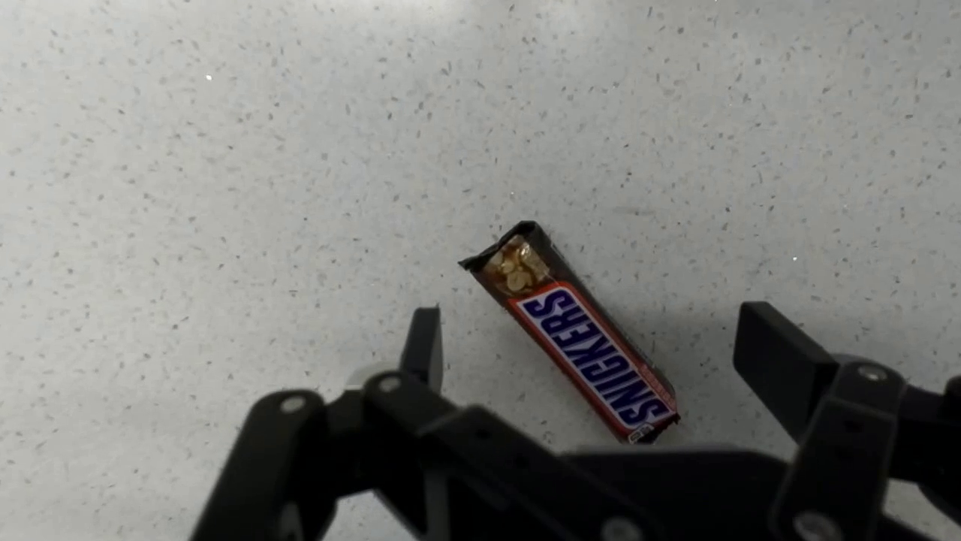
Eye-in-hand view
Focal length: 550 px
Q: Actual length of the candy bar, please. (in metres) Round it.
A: ~0.11 m
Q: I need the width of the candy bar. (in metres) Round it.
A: ~0.03 m
